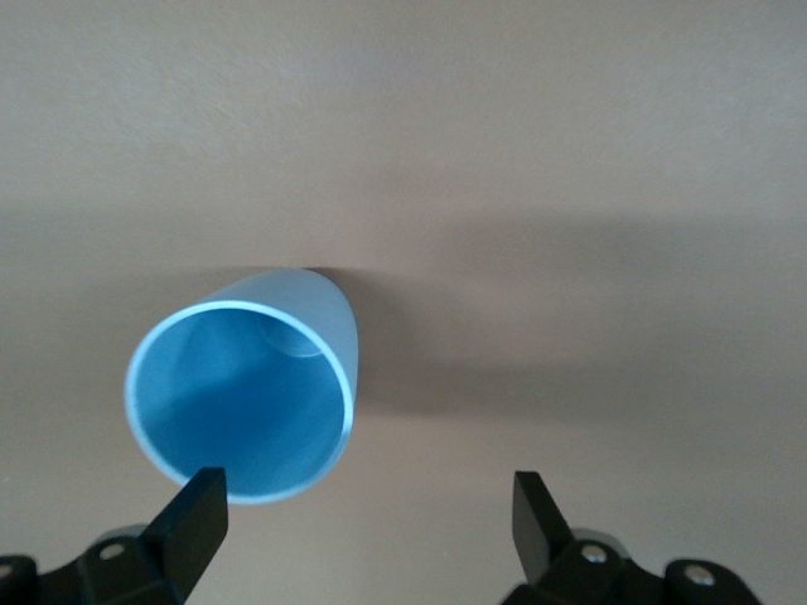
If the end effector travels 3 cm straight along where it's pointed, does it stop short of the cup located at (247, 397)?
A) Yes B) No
A
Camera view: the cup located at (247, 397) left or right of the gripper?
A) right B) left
B
